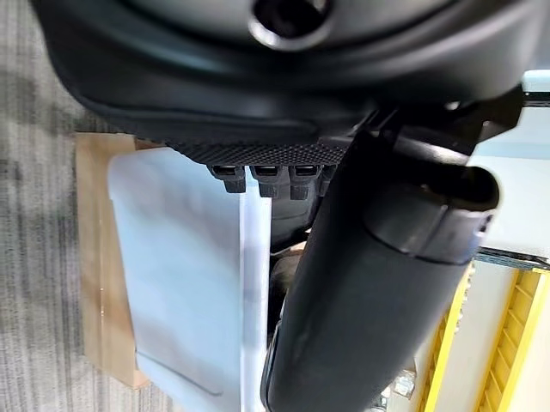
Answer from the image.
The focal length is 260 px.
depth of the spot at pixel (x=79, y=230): 511 millimetres.
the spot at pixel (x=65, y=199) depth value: 483 millimetres.
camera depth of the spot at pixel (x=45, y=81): 427 millimetres.
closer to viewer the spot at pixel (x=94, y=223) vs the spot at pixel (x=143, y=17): The spot at pixel (x=143, y=17).
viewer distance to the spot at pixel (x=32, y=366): 486 millimetres.
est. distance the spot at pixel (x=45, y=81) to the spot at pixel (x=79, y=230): 268 millimetres.
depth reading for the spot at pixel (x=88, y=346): 568 millimetres.
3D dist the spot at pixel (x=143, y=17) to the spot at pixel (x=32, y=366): 714 millimetres.
